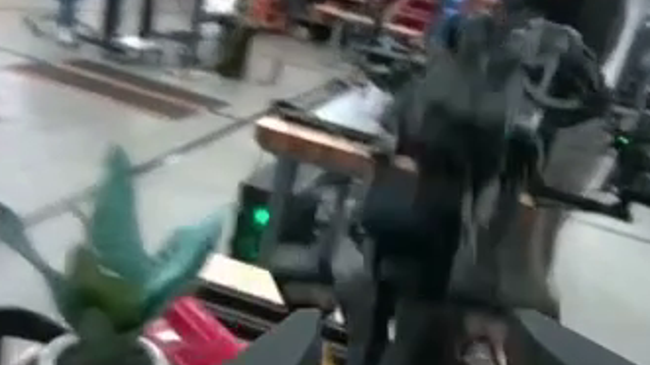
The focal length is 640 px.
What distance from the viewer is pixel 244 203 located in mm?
2332

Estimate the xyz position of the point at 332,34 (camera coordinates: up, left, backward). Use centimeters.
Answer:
(122.1, -7.7, -539.0)

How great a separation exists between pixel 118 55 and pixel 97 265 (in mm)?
5647

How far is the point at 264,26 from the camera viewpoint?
545.9 centimetres

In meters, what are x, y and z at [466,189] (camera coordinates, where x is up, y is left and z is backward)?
(-0.004, -0.077, -0.340)

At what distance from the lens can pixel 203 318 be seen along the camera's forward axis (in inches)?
26.34

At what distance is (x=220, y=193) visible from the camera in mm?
3544

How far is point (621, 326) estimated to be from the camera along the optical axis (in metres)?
3.024

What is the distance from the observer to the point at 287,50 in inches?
215.60

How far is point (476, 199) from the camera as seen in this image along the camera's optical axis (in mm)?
342

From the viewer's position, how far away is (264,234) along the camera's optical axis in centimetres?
212.1

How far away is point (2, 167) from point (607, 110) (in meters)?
3.352

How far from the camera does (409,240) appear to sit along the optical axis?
0.350 m

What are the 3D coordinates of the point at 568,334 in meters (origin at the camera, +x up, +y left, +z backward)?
(-0.022, -0.036, -0.090)

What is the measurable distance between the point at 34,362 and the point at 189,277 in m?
0.203
